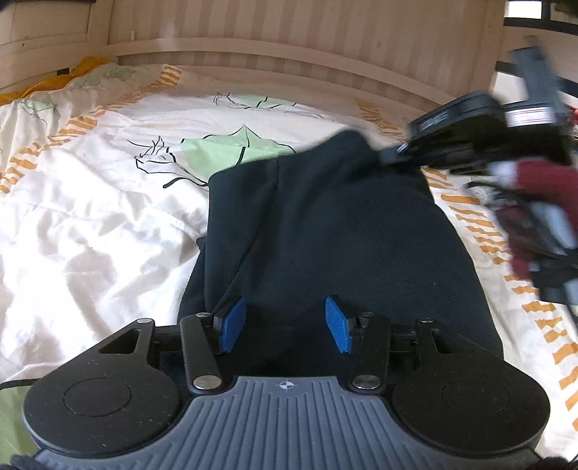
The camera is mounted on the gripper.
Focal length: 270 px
1. If I'm looking through this camera, how far away is the dark navy folded garment at (325, 231)?
(a) 0.646 m
(b) 0.329 m
(c) 0.167 m
(d) 1.269 m
c
2. Going by depth from the camera, is the pale wooden slatted headboard at (289, 40) the nearer one relative to point (82, 247)?
(a) No
(b) Yes
a
3. From the camera's point of view, is point (331, 387) or point (447, 184) farther away?
(a) point (447, 184)
(b) point (331, 387)
a
4. What's the camera depth reading for point (88, 148)?
(a) 1.268 m
(b) 0.356 m
(c) 0.672 m
b
5. Estimate depth: point (293, 140).
(a) 0.337 m
(b) 0.824 m
(c) 0.527 m
c
6. In this picture, how far from the camera is point (327, 12)?
(a) 0.833 m
(b) 1.460 m
(c) 0.475 m
(d) 0.271 m
a
7. How far is the pale wooden slatted headboard at (289, 40) to point (293, 140)?
(a) 0.764 m
(b) 0.399 m
a
